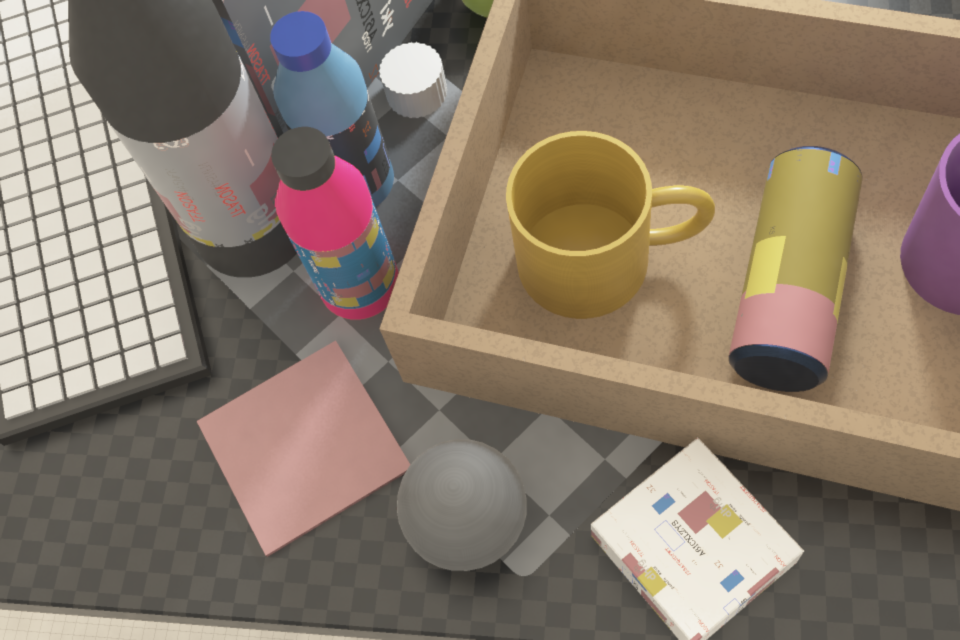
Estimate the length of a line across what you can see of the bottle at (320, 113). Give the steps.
Real size ≈ 5.0 cm
Edge pixels: (286, 125), (369, 97)
Size in pixels = √((369 − 286)² + (125 − 97)²) = 88 px
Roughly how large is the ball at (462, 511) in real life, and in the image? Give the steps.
Real size ≈ 6.6 cm
Edge pixels: (462, 439), (462, 570)
Size in pixels = 570 − 439 = 131 px
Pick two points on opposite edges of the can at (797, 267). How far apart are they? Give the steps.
Real size ≈ 5.2 cm
Edge pixels: (749, 258), (844, 277)
Size in pixels = √((844 − 749)² + (277 − 258)²) = 97 px
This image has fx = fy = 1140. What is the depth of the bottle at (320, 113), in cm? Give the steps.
Distance = focal length × real size ÷ size in pixels = 1140 × 5.0 ÷ 88 = 64.8 cm
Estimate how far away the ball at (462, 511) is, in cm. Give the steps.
Distance = focal length × real size ÷ size in pixels = 1140 × 6.6 ÷ 131 = 57.4 cm
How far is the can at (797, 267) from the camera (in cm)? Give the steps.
Distance = focal length × real size ÷ size in pixels = 1140 × 5.2 ÷ 97 = 61.1 cm
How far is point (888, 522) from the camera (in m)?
0.604
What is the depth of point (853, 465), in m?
0.586
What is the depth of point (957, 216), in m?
0.575
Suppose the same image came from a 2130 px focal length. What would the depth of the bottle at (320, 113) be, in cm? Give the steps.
Distance = focal length × real size ÷ size in pixels = 2130 × 5.0 ÷ 88 = 121.0 cm
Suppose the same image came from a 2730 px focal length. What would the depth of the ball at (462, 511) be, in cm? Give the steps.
Distance = focal length × real size ÷ size in pixels = 2730 × 6.6 ÷ 131 = 137.5 cm
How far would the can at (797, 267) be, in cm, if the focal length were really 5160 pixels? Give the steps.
Distance = focal length × real size ÷ size in pixels = 5160 × 5.2 ÷ 97 = 276.6 cm
